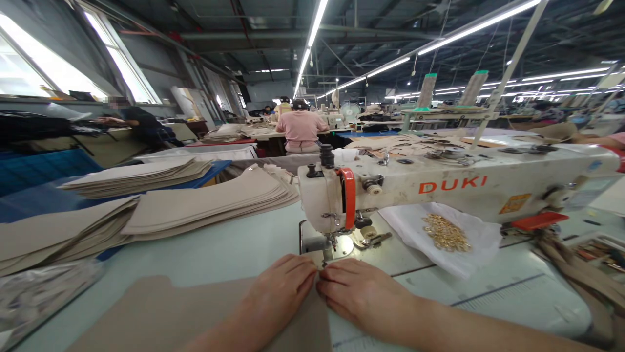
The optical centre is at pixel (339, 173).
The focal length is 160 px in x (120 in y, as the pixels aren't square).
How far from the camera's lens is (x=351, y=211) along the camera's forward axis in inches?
6.33

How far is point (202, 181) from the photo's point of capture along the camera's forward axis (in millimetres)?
581

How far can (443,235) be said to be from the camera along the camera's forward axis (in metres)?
0.32

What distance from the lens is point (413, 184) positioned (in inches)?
7.90

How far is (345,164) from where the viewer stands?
8.54 inches

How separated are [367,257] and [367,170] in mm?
221

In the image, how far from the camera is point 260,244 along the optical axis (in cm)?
31.3

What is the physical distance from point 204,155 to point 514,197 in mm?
1522

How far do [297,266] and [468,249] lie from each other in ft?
1.00

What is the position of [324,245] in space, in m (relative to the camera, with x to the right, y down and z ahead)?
(-0.030, 0.186, 0.306)

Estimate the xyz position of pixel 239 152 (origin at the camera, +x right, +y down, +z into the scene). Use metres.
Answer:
(-0.752, -0.206, 1.174)

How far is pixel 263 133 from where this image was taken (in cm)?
174.2

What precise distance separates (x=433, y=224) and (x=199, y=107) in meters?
6.70

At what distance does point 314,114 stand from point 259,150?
732 millimetres

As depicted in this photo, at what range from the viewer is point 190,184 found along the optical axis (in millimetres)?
557

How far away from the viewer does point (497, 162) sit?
222 mm

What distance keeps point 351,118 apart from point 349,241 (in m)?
2.39

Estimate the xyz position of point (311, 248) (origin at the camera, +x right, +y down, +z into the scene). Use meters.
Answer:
(-0.054, 0.190, 0.301)
